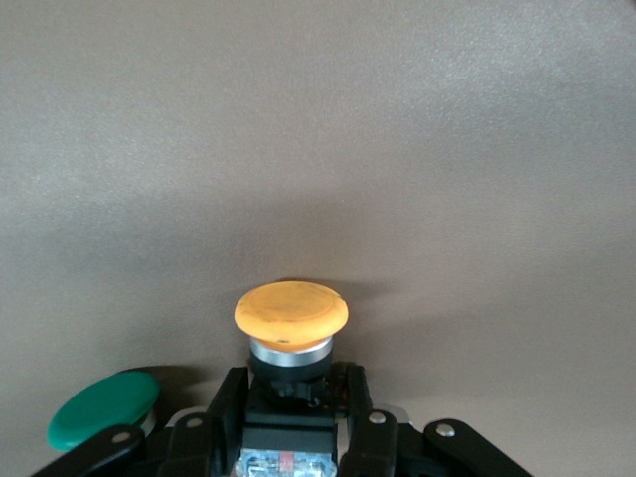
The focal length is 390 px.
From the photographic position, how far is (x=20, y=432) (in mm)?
173

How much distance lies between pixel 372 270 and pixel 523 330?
6.4cm

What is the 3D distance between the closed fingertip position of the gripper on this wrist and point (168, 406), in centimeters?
5.7

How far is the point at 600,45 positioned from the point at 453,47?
4.8 cm

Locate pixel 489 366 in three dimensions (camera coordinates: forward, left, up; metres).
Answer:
(0.154, -0.068, -0.050)

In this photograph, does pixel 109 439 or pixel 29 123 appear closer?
pixel 109 439

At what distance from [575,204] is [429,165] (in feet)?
0.180

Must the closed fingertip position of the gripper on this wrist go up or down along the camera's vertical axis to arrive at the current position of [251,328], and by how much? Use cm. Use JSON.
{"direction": "up", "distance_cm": 3.4}

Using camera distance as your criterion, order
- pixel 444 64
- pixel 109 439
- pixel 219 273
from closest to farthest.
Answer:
1. pixel 109 439
2. pixel 444 64
3. pixel 219 273

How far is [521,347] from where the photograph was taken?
0.497ft

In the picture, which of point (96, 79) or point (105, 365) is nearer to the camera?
point (96, 79)

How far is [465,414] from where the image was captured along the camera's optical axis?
0.160 metres

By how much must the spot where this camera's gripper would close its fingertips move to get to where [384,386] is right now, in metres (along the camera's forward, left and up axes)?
(-0.006, -0.036, 0.003)

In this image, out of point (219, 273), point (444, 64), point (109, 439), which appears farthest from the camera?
point (219, 273)

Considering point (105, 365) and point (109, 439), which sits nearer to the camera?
point (109, 439)

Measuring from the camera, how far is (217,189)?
14.3cm

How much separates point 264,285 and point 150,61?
90 mm

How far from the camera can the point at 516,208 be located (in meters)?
0.139

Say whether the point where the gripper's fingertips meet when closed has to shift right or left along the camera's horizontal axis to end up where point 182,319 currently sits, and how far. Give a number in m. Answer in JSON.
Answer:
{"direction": "left", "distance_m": 0.046}

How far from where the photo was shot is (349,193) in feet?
0.463

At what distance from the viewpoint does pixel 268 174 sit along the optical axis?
14.1 cm

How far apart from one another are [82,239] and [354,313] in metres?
0.111

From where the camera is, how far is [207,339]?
158 millimetres

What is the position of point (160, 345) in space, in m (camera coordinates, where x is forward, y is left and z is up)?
(0.159, 0.067, -0.043)

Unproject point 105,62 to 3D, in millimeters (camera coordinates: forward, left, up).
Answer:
(135, 76, 64)

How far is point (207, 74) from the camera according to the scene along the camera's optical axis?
0.134 metres

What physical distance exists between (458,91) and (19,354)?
0.673ft
